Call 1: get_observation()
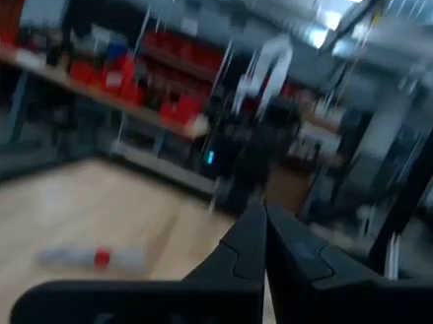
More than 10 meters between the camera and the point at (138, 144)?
No
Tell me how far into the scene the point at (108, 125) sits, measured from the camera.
4.07 meters
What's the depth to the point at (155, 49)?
5.15 meters
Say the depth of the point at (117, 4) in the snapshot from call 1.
5.16 meters
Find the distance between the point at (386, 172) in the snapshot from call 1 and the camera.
3.06 meters
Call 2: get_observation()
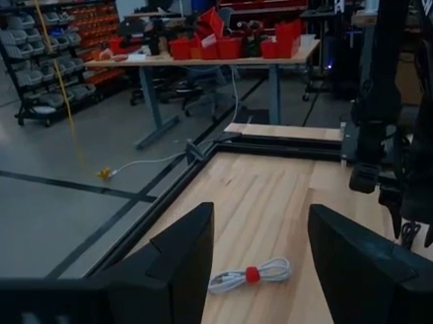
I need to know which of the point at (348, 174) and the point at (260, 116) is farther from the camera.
The point at (260, 116)
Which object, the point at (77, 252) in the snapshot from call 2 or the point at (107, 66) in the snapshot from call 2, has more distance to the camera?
The point at (107, 66) in the snapshot from call 2
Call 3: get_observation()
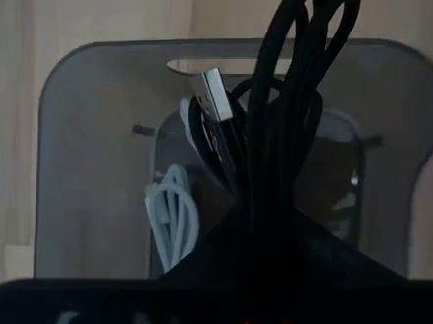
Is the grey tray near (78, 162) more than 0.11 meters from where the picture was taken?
Yes
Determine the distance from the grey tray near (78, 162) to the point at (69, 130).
0.02 meters
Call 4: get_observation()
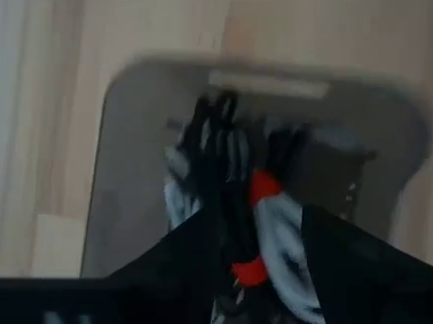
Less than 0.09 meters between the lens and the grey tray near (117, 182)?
No
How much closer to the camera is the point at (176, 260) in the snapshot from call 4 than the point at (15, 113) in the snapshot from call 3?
0.13 meters
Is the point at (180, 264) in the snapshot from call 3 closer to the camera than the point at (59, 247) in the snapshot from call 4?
Yes
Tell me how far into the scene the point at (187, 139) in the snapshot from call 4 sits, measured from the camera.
0.19 meters
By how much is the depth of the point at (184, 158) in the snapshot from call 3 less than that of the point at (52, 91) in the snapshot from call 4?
0.05 meters
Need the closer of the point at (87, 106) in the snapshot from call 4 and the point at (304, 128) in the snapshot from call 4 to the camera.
The point at (304, 128) in the snapshot from call 4
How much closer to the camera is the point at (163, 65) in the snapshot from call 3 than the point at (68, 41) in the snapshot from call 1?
2.82 meters
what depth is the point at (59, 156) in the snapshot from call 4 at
0.22 meters
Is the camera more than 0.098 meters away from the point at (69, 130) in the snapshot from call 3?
Yes
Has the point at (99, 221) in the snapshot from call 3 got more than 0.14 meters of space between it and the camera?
Yes
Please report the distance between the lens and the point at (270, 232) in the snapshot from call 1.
0.08 meters
